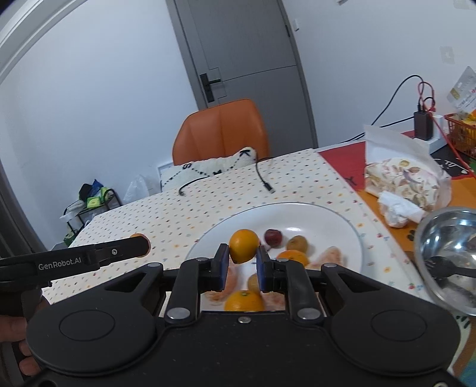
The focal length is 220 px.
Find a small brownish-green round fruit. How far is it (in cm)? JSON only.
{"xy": [298, 242], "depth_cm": 25.4}
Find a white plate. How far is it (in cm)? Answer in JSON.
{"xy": [324, 229], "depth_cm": 26.9}
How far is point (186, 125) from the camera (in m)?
1.02
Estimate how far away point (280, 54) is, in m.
1.50
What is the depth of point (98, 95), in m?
1.47
